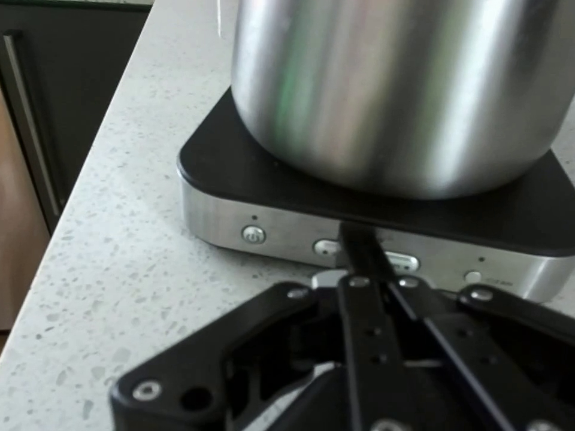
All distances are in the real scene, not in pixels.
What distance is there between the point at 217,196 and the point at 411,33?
88mm

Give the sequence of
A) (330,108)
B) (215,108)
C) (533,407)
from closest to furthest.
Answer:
(533,407)
(330,108)
(215,108)

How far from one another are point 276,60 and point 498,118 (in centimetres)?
8.3

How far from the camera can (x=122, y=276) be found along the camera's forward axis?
0.587 ft

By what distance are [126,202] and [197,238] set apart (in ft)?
0.149

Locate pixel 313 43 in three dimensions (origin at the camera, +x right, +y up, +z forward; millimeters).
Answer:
(9, 60, 155)

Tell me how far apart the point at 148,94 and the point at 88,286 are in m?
0.189

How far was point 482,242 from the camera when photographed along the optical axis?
0.161m

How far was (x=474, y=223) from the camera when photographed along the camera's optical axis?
0.551ft

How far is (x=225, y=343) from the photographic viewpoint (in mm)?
97

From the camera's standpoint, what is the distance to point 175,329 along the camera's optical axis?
0.527ft

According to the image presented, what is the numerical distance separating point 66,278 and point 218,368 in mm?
113

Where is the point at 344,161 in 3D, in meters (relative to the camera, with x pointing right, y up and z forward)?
(0.022, 0.021, 0.169)

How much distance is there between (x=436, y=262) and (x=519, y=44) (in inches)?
3.11

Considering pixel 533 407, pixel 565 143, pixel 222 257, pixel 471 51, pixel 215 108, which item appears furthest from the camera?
pixel 565 143

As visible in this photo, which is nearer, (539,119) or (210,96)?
(539,119)

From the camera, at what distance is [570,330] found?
0.106 meters

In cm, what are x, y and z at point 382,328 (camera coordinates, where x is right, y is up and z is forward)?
(2.1, -2.5, 9.8)

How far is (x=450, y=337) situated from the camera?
95mm

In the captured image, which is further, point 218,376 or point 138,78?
point 138,78

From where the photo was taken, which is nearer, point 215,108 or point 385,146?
point 385,146

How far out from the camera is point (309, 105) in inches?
6.51

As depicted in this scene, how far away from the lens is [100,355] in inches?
5.88
